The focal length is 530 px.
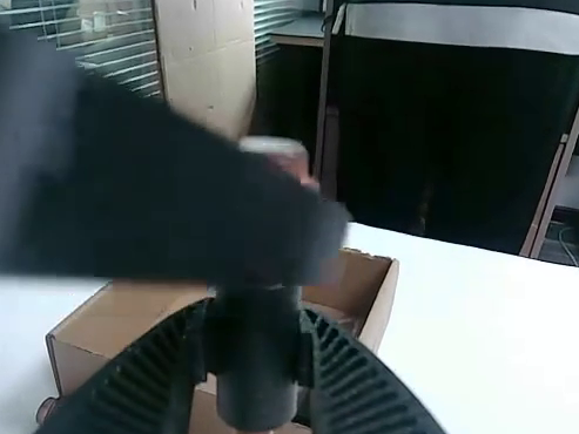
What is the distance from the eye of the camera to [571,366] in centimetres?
33.8

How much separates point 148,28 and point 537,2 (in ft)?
2.481

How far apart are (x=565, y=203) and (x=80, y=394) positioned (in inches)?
70.38

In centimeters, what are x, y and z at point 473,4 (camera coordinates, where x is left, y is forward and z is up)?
(-24.2, 72.0, 28.0)

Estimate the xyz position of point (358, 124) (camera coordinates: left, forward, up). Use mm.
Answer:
(-122, 944, 162)

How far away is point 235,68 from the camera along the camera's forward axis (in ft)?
4.676

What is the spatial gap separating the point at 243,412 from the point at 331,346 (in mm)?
29

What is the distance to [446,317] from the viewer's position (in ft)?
1.242

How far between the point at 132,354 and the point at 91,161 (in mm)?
56

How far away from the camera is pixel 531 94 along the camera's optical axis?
0.785m

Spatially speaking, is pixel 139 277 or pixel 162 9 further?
pixel 162 9

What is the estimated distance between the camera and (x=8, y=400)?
0.294 meters

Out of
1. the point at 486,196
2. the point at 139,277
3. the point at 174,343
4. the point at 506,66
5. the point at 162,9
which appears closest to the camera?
the point at 139,277

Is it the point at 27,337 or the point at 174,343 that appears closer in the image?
the point at 174,343

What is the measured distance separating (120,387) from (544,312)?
1.201 ft

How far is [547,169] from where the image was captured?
0.867 metres

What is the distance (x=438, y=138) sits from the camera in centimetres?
87.5

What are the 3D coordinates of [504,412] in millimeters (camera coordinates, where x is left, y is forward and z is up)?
(-122, 302, -111)

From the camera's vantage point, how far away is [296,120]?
5.808 ft

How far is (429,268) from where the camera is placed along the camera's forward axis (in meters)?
0.437

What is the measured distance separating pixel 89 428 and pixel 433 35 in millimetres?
770

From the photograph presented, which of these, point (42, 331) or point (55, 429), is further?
point (42, 331)

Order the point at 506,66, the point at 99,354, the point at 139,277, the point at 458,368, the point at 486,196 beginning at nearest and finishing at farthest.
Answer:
the point at 139,277, the point at 99,354, the point at 458,368, the point at 506,66, the point at 486,196
